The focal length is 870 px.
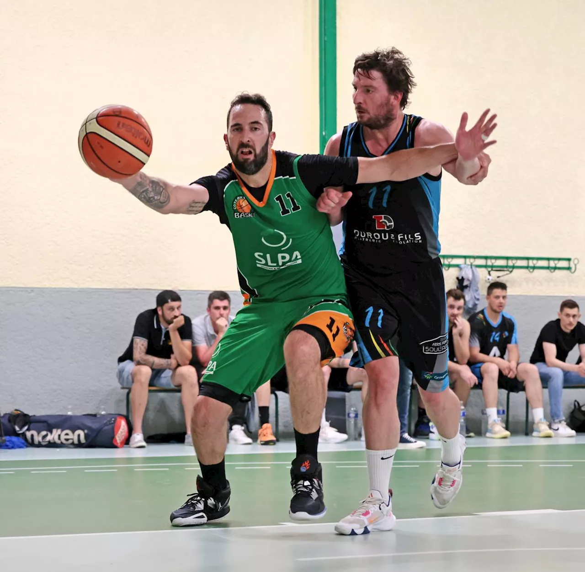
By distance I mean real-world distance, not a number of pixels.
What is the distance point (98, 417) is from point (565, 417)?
587 centimetres

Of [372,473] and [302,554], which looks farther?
[372,473]

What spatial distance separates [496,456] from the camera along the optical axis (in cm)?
752

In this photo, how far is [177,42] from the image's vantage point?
10180 millimetres

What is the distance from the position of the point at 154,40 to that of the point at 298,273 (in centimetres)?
675

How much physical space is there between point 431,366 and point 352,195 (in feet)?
3.13

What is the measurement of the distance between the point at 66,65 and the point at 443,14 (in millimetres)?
4808

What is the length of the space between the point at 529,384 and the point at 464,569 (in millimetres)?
7306

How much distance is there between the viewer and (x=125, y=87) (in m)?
10.0

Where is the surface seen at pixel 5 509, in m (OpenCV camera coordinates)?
(-1.51, 1.17, 4.58)

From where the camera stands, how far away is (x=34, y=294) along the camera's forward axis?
31.6ft

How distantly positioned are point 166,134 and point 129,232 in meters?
1.23

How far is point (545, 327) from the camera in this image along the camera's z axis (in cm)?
1030

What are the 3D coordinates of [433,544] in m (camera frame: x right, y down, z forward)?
(0.57, 1.05, 3.55)

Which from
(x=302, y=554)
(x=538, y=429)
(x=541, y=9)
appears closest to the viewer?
(x=302, y=554)

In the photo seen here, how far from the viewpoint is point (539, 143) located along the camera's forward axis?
37.9ft

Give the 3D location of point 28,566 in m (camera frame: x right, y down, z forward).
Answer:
(-0.95, 1.00, 3.12)

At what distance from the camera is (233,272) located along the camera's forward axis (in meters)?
10.3

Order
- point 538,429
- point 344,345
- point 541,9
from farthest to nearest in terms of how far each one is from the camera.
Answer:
1. point 541,9
2. point 538,429
3. point 344,345

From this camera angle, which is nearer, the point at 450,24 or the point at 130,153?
the point at 130,153

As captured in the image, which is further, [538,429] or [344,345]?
[538,429]

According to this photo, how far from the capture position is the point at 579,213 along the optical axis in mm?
11625

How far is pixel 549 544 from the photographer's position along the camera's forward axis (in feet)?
11.6
